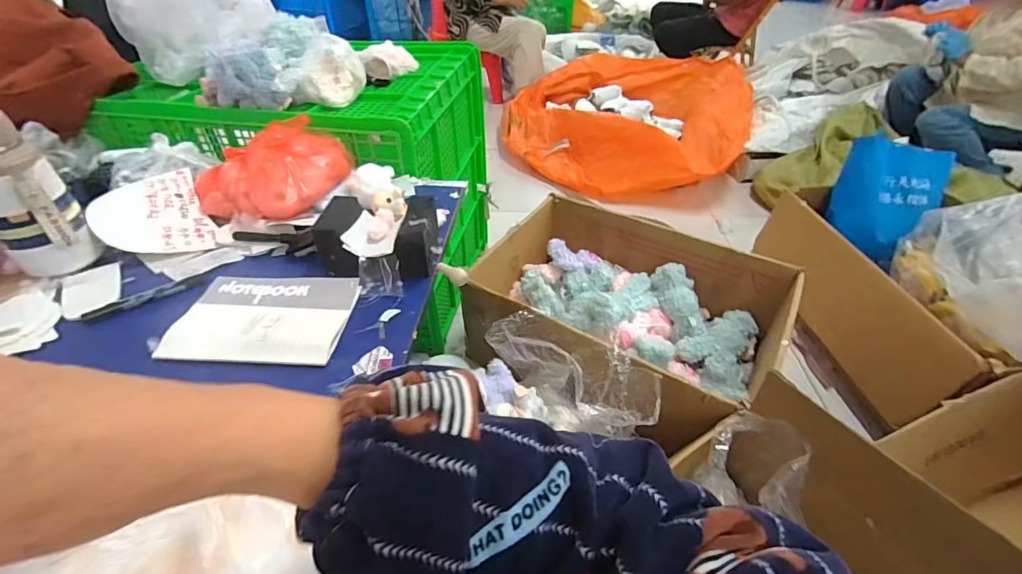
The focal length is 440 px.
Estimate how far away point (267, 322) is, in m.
0.546
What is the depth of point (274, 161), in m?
0.675
